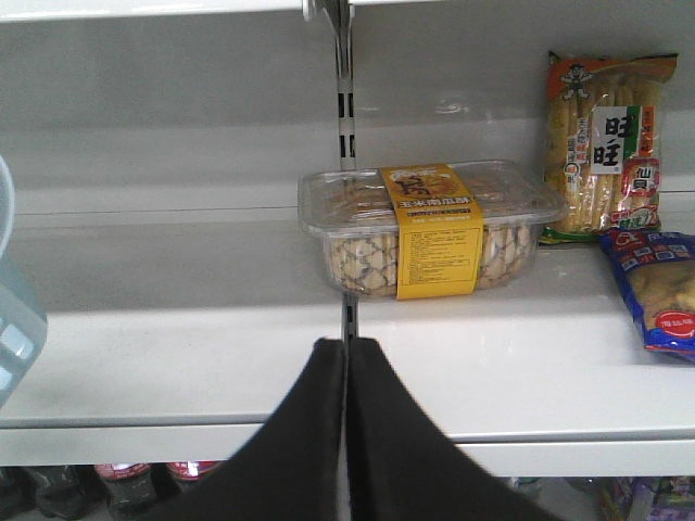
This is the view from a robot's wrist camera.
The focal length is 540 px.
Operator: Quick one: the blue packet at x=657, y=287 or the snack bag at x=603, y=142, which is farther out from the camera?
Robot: The snack bag.
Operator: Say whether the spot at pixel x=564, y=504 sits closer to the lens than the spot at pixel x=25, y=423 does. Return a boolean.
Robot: False
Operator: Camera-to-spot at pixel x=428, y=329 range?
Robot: 0.471 metres.
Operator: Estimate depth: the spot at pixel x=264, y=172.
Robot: 0.671 metres.
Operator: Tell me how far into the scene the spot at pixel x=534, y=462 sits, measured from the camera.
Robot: 0.365 metres.
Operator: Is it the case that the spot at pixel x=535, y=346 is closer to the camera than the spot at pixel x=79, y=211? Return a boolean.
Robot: True
